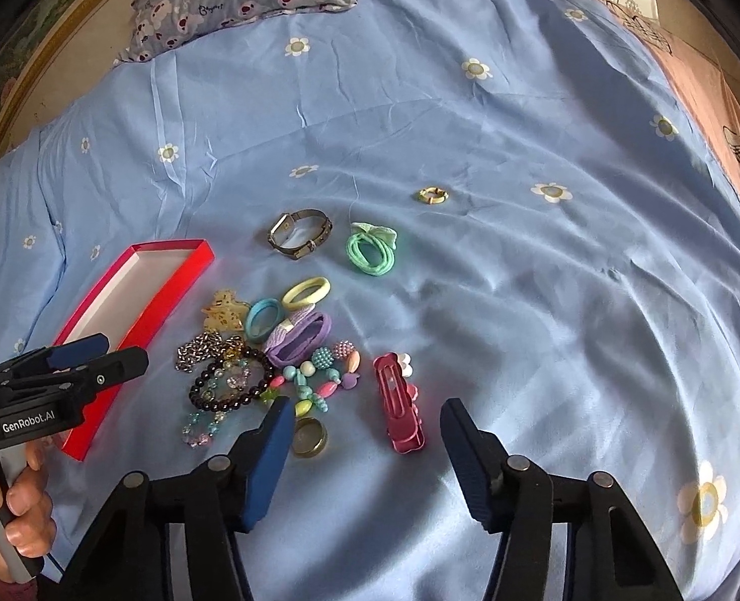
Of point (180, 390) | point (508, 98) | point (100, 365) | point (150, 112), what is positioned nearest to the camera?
point (100, 365)

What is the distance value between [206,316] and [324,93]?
0.425 m

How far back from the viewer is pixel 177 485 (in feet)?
0.200

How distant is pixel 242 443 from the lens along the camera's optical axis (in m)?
0.081

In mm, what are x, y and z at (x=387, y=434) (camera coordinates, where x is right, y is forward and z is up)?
(9, 144, -67)

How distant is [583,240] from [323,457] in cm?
24.3

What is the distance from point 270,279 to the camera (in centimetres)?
26.5

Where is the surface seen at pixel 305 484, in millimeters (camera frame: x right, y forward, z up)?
(-32, 129, -89)

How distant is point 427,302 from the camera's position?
0.205 m

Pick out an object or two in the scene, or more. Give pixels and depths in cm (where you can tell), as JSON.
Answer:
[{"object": "blue bedsheet", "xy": [511, 288], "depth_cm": 19.3}, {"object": "small gold ring", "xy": [434, 196]}, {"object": "round metal dish", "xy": [310, 434], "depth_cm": 15.0}, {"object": "red hair clip", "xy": [400, 410], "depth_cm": 14.4}]

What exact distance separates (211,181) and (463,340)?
0.537m

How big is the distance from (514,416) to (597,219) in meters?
0.220

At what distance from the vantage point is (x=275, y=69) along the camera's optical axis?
17.35 inches

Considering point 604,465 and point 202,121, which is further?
point 202,121

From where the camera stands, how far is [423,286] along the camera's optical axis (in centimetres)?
21.6

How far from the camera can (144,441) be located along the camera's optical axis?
16.3 centimetres

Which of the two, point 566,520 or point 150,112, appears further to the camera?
point 150,112

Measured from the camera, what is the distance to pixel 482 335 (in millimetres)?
170
